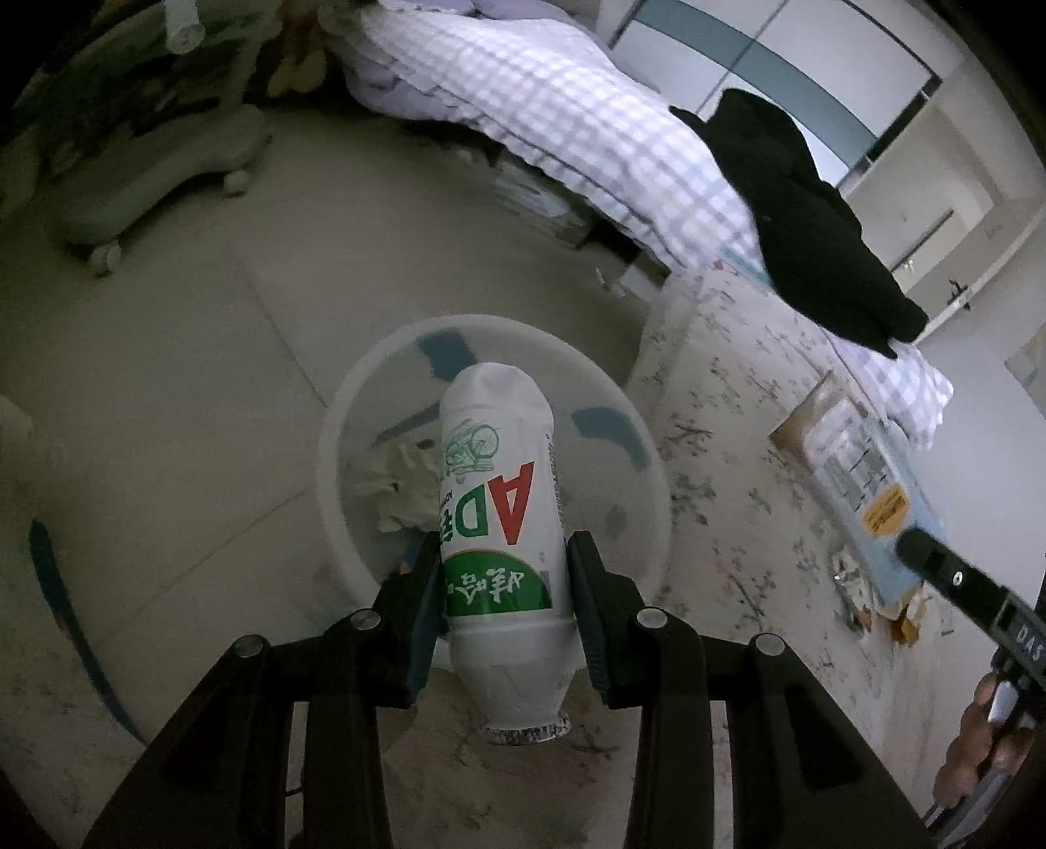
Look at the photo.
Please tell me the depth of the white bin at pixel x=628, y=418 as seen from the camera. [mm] It's about 221 millimeters away.
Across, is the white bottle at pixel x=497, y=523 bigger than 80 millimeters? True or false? false
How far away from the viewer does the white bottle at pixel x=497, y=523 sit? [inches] Around 3.9 inches.
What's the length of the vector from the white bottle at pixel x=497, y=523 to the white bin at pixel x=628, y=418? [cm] ~14.4 centimeters
